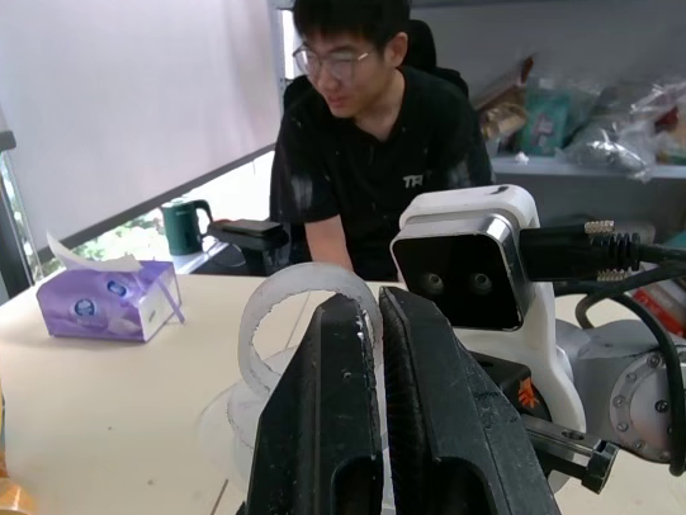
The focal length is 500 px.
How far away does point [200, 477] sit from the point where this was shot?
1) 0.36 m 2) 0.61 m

1) 0.36 m

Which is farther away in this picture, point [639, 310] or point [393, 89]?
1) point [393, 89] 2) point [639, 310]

1) point [393, 89]

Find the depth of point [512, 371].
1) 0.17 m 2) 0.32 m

1) 0.17 m

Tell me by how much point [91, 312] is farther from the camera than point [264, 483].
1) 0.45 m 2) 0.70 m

1) 0.45 m

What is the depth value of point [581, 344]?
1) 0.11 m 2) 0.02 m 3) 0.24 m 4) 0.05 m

3) 0.24 m

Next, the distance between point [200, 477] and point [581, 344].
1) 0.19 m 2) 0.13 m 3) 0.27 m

3) 0.27 m

